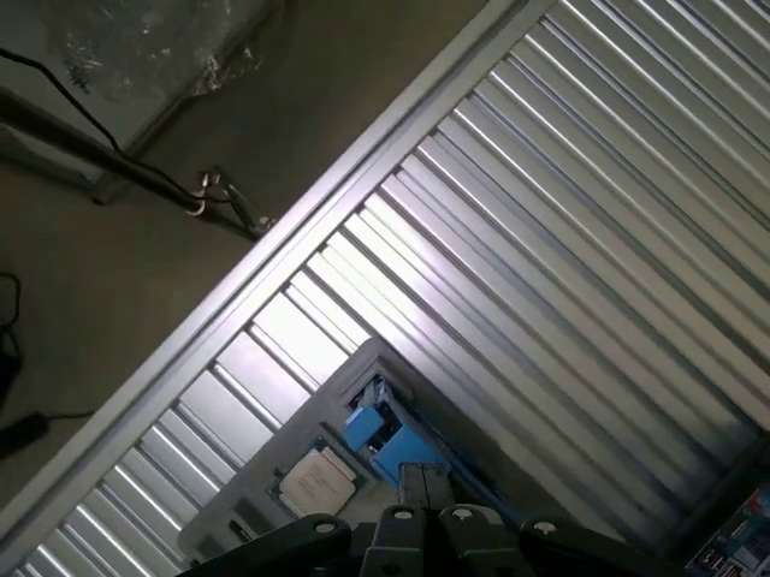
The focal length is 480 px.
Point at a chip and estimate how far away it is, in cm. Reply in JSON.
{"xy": [314, 482], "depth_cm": 31.9}
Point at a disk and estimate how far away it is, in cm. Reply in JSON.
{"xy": [375, 430], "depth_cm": 18.3}
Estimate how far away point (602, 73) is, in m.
0.357
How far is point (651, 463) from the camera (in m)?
0.338
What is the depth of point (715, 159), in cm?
35.0
